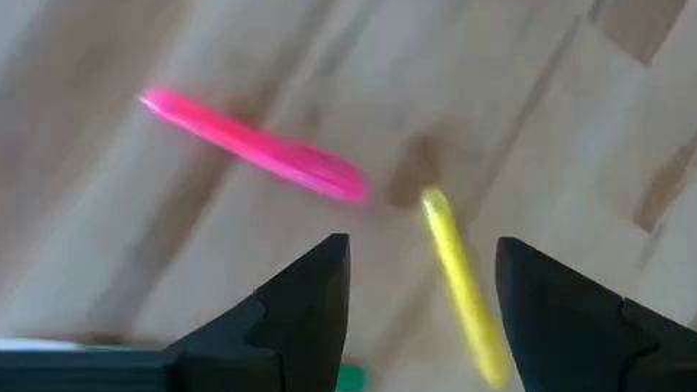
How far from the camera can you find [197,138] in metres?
0.18

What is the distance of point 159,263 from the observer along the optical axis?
0.611 feet

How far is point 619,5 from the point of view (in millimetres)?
195

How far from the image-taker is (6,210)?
18.0cm

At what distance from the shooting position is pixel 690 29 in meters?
0.20

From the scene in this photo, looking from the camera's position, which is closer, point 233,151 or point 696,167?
point 233,151

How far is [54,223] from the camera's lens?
0.596ft

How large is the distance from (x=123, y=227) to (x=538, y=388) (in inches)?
6.21

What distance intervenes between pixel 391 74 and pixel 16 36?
13.6 centimetres

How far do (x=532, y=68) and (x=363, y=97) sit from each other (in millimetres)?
75

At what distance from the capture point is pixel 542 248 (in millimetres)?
201

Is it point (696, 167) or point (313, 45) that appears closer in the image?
point (313, 45)

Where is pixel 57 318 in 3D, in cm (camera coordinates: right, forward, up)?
(-10.8, 18.4, -4.6)

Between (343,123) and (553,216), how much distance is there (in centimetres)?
10.1

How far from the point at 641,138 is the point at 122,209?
0.22 m

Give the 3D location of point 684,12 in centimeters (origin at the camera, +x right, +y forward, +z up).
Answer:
(15.5, 19.8, 8.5)

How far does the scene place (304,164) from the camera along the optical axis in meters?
0.18

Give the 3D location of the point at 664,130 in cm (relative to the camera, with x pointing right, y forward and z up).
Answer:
(14.6, 20.2, 3.0)

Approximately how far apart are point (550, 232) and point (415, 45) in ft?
0.33

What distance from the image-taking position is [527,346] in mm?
86

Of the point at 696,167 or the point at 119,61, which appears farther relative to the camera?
the point at 696,167
